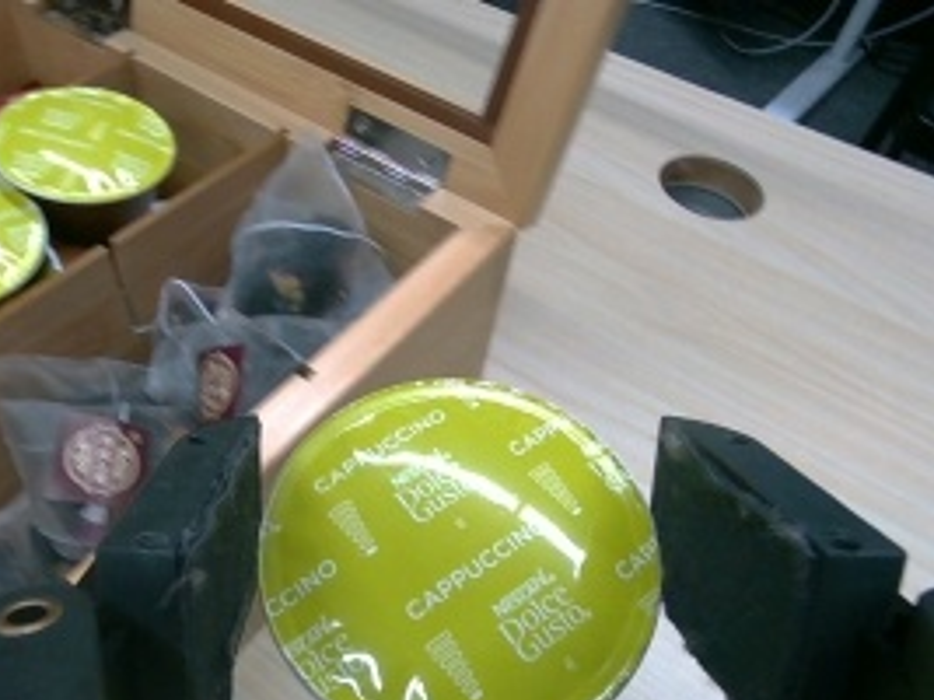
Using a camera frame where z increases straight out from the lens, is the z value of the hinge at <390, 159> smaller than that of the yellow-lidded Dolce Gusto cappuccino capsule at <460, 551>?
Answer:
no
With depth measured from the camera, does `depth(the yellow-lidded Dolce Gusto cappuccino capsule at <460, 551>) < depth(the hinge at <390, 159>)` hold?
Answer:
yes
